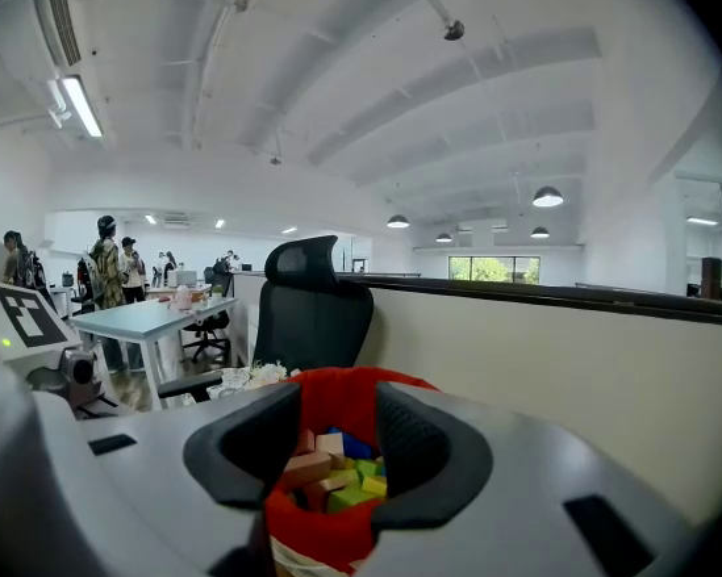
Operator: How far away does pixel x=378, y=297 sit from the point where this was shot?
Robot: 23.3 inches
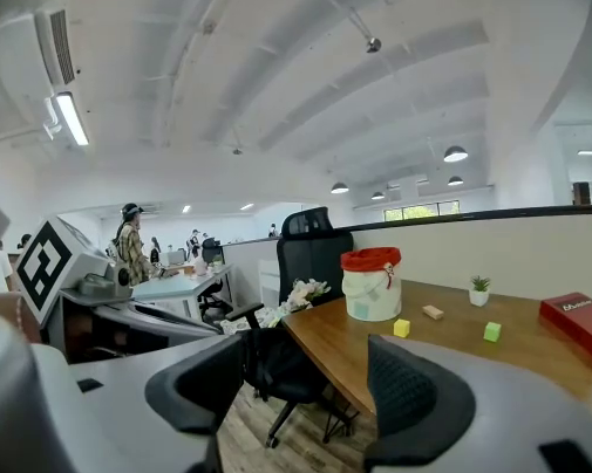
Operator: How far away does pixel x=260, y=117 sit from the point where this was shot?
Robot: 131.9 inches
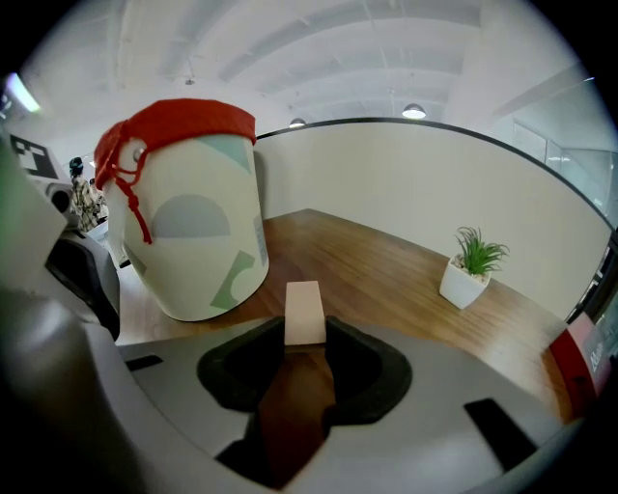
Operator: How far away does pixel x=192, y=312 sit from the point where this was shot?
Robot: 4.7 inches
